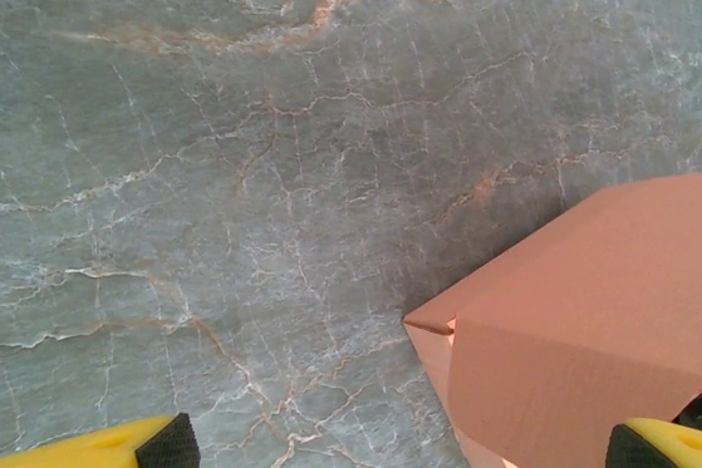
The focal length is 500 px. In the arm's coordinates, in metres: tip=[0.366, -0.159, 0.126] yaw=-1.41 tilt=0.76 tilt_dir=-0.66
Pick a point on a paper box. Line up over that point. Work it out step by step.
Paper box: pixel (659, 289)
Spot straight below the gripper: (234, 361)
Error right in the picture ≈ 0.102 m
Error up in the picture ≈ 0.026 m
Picture right, in the arm's axes = (cos(yaw), sin(yaw)) = (cos(-1.41), sin(-1.41)) = (0.160, -0.987)
Picture up, in the arm's axes = (-sin(yaw), cos(yaw)) = (0.987, 0.160)
Move = error right · picture right + error up · picture up = 0.102 · (0.160, -0.987) + 0.026 · (0.987, 0.160) = (0.042, -0.097) m
Target = tip + move = (0.366, -0.159) + (0.042, -0.097) = (0.408, -0.256) m
Length of the move = √(0.042² + (-0.097)²) = 0.106 m
Already lined up (within 0.02 m)? 0.106 ≥ 0.02, so no
